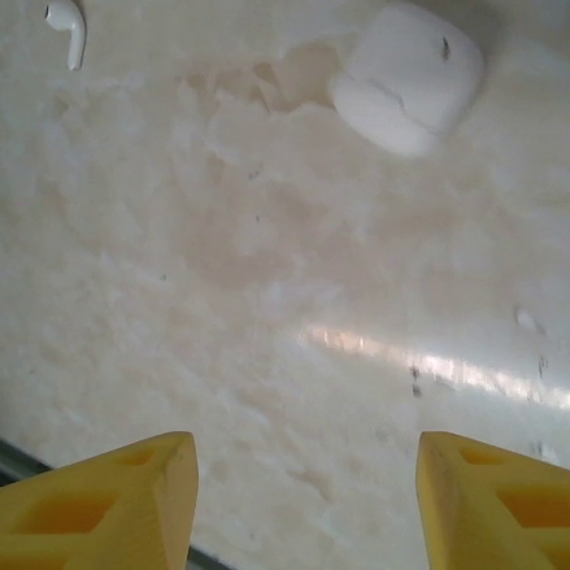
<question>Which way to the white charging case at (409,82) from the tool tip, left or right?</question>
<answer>right</answer>
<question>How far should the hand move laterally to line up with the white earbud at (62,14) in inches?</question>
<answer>left: 4.6 in</answer>
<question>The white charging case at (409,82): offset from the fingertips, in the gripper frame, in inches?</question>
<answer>right: 1.3 in, up: 2.1 in and forward: 4.2 in</answer>
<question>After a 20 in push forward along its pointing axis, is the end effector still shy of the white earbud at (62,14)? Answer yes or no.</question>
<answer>no</answer>
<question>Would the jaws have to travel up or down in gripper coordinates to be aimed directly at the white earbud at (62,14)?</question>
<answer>up</answer>
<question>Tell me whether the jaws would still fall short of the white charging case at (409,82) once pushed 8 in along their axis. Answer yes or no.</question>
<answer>no</answer>
